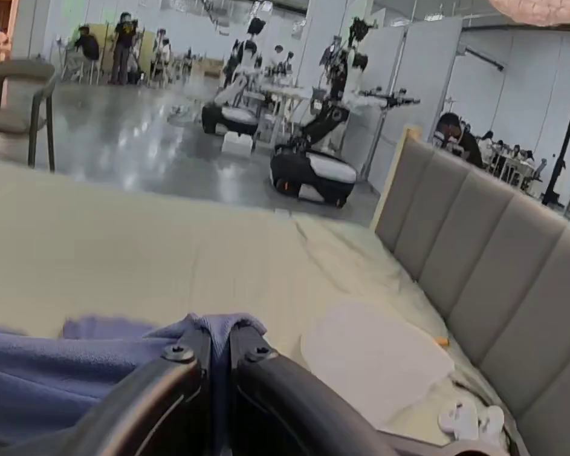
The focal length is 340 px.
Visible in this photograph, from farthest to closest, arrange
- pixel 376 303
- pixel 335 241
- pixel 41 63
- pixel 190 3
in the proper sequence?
pixel 190 3 > pixel 41 63 > pixel 335 241 > pixel 376 303

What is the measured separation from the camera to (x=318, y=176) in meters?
2.62

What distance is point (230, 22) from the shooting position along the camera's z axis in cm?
653.0

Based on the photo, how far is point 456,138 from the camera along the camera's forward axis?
3.59 meters

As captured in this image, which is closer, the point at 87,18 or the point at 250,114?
the point at 250,114

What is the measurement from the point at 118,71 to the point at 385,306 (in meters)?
6.80

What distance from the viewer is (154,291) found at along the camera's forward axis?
0.63 m

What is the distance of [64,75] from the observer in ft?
17.25

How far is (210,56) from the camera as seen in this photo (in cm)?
661.7

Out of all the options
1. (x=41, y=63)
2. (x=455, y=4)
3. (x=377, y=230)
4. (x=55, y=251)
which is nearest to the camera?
(x=55, y=251)

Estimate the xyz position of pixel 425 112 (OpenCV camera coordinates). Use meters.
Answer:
(1.197, -0.915, 2.619)

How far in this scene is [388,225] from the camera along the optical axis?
3.634 ft

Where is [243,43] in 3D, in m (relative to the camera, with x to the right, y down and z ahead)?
(-0.429, -2.123, 3.569)

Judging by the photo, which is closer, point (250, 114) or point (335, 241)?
point (335, 241)

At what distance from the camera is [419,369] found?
55.8 cm

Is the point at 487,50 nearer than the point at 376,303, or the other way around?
the point at 376,303

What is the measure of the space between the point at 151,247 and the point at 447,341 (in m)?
0.71

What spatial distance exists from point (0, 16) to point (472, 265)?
8.37 m

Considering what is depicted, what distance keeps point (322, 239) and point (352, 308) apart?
1.420 feet

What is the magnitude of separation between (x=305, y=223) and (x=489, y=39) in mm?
9240

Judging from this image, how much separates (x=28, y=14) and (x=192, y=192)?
6.19 m

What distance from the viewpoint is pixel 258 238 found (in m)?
0.94

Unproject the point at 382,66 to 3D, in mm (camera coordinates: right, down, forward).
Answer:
(1128, -1728, 3443)
